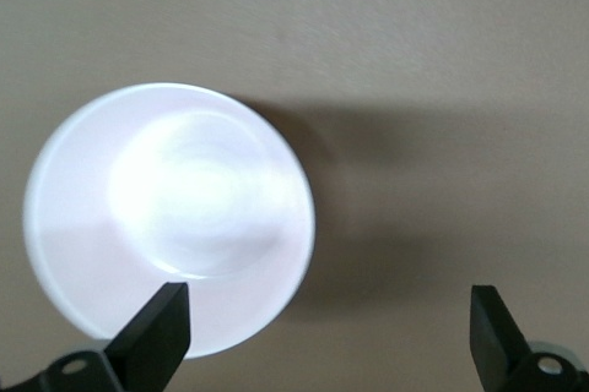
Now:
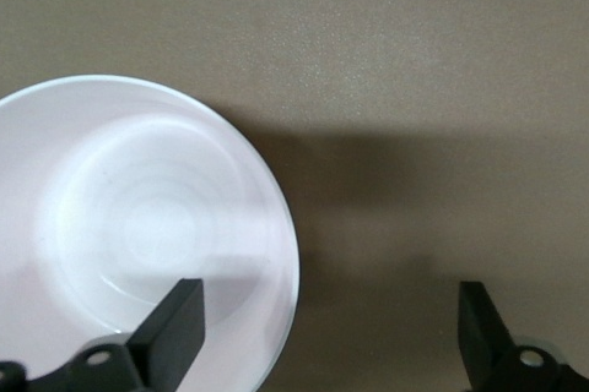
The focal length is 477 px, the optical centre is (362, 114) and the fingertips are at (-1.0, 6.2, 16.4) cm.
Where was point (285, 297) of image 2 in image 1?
[299, 251]
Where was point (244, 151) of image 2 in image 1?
[270, 136]
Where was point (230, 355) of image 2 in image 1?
[254, 292]
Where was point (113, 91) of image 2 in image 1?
[163, 93]
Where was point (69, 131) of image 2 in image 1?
[135, 123]
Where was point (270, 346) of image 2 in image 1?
[287, 286]
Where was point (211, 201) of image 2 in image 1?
[243, 176]
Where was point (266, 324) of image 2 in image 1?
[283, 271]
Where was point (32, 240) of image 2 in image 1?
[109, 203]
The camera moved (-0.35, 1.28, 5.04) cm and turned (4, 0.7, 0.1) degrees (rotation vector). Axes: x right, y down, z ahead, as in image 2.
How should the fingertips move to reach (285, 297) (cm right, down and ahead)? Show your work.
Match in image 1: (299, 251)
Lens distortion: small
With the camera's turn undone = (299, 251) rotated by (-4, -0.7, -0.1) degrees = (292, 288)
Disparity in y = 288 − 297 = -9 px, too small to triangulate
Depth ≈ 16.0 cm
Right of the camera = (x − centre x) × depth ÷ focal length = (285 − 362) × 16.0 ÷ 477 = -2.6 cm
Down from the camera = (y − centre y) × depth ÷ focal length = (297 − 114) × 16.0 ÷ 477 = 6.1 cm
Offset = (right, down, depth) − fingertips = (-2.6, 6.1, 16.0) − (-1.0, 6.2, 16.4) = (-1.6, -0.1, -0.4) cm
Would the fingertips close on that exact spot? yes
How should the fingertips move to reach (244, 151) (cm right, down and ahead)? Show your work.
Match in image 1: (270, 136)
Lens distortion: small
With the camera's turn undone = (270, 136) rotated by (-4, -0.7, -0.1) degrees = (263, 170)
Disparity in x = 263 − 244 = 19 px
Pixels from centre = 263 − 362 = -99 px
Depth = (focal length × move right − pixels from centre × move ahead) ÷ disparity = (477 × (-0.35) − (-99) × 5.04) ÷ 19 = (-166.95 − (-498.96)) ÷ 19 = 332.01 ÷ 19 = 17.5 cm
Right of the camera = (x − centre x) × depth ÷ focal length = (244 − 362) × 17.5 ÷ 477 = -4.3 cm
Down from the camera = (y − centre y) × depth ÷ focal length = (151 − 114) × 17.5 ÷ 477 = 1.4 cm
Offset = (right, down, depth) − fingertips = (-4.3, 1.4, 17.5) − (-1.0, 6.2, 16.4) = (-3.3, -4.8, 1.1) cm
Would the fingertips close on that exact spot? no
